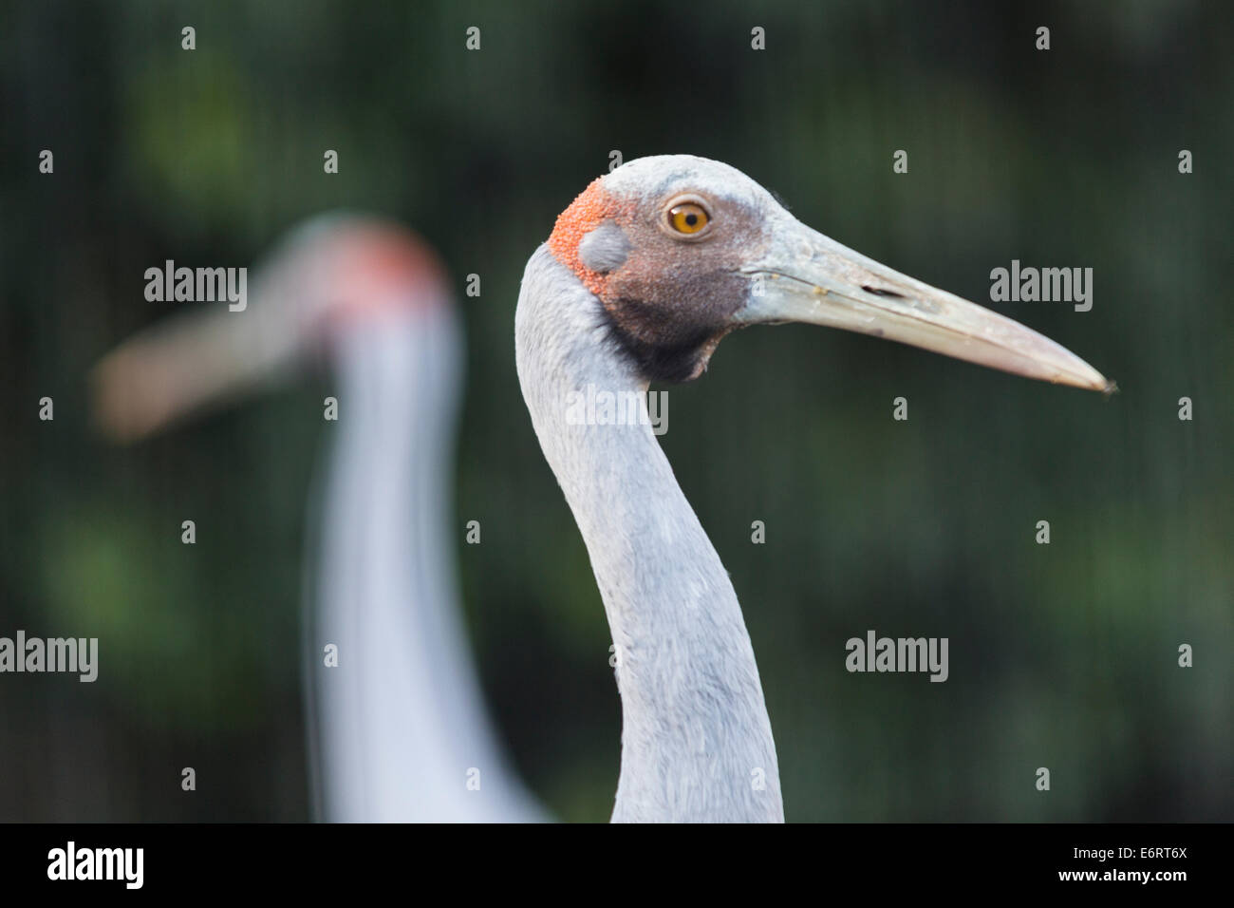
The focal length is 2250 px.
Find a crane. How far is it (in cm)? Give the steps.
Location: (618, 476)
Edge pixels: (663, 817), (722, 164)
Span in pixels = √((722 − 663)² + (817 − 164)²) = 656 px
Actual span ≈ 26.0 cm
Distance from the camera = focal length × actual span ÷ span in pixels = 2250 × 26.0 ÷ 656 = 89.2 cm
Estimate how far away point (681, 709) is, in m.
0.880
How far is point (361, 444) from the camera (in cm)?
109.7
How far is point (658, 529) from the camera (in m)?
0.885
